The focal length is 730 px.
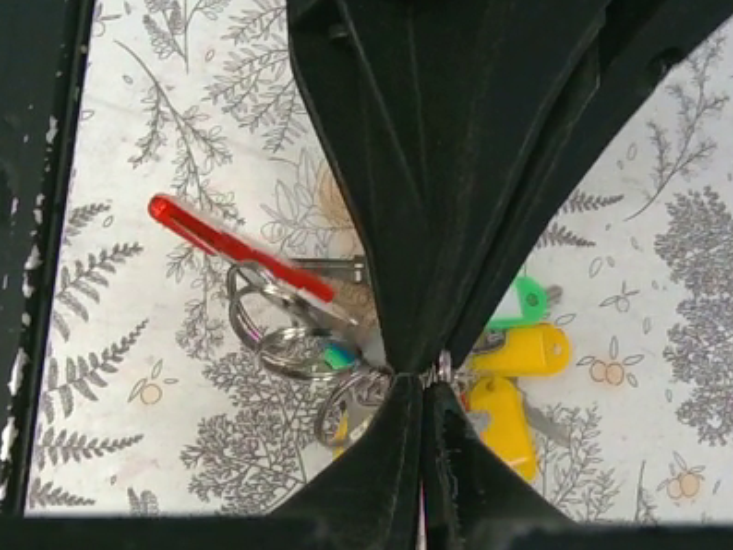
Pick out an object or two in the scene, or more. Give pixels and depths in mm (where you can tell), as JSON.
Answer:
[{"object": "green tag", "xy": [523, 301], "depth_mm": 294}, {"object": "keyring", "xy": [440, 368]}]

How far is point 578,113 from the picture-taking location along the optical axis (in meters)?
0.12

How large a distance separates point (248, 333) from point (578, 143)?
0.18m

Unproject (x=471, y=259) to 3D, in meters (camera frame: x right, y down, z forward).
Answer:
(0.020, -0.003, 0.136)

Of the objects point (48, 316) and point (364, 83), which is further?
point (48, 316)

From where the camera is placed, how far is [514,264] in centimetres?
14.2

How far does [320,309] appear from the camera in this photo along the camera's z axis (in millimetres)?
290

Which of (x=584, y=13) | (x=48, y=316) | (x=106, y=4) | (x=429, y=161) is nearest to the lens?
(x=584, y=13)

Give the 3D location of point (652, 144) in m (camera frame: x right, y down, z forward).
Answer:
(0.134, -0.061, 0.331)

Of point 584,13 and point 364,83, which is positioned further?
point 364,83

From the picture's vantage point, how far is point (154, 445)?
27.2 cm

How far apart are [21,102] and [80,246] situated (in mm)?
59

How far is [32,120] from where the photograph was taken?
0.933ft

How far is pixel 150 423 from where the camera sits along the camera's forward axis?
0.896 feet

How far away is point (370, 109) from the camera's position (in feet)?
0.49

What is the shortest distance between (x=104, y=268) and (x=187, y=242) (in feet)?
0.10

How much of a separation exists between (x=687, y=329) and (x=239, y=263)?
0.20m

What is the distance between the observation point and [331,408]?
284 mm
